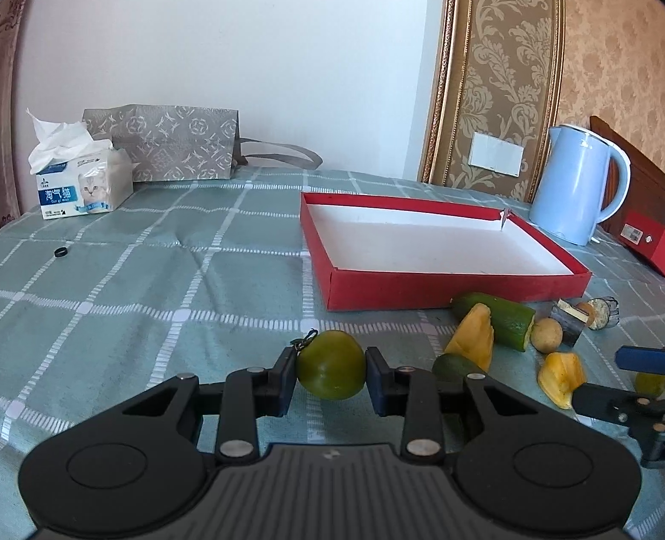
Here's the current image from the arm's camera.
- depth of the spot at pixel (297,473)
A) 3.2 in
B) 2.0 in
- B) 2.0 in
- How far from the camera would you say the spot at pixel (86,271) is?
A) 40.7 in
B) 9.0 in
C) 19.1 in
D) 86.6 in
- B) 9.0 in
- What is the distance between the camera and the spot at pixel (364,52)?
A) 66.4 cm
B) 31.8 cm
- A) 66.4 cm
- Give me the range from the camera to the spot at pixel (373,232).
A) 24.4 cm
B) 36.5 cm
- B) 36.5 cm
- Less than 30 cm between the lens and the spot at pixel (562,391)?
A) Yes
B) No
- A) Yes
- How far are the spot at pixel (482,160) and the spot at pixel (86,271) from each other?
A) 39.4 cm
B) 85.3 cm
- B) 85.3 cm
